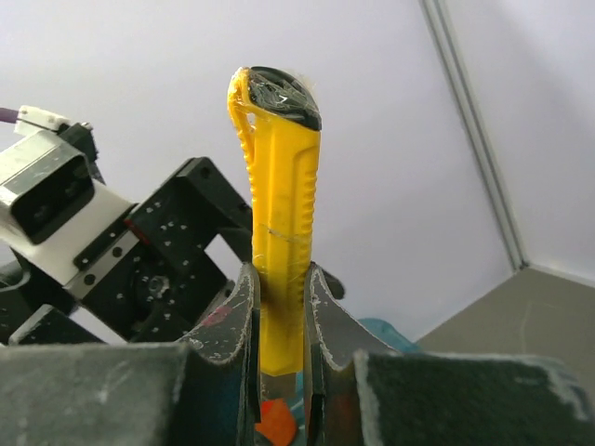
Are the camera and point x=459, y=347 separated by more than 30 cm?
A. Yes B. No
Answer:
A.
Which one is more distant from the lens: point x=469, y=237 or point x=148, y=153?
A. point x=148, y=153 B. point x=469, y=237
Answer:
B.
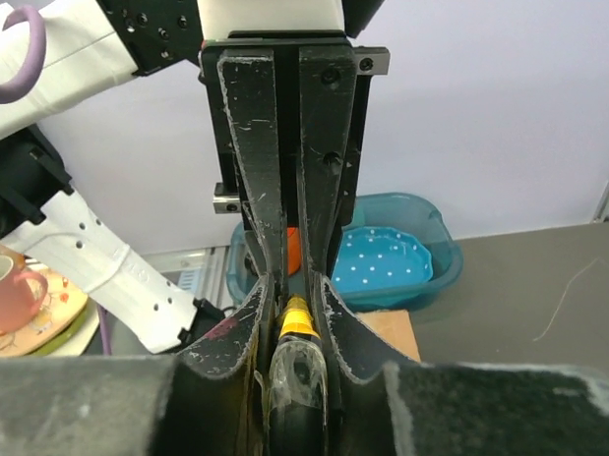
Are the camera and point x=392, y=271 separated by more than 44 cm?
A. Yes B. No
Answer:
A.
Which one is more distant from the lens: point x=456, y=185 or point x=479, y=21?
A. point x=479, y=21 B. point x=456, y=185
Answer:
B.
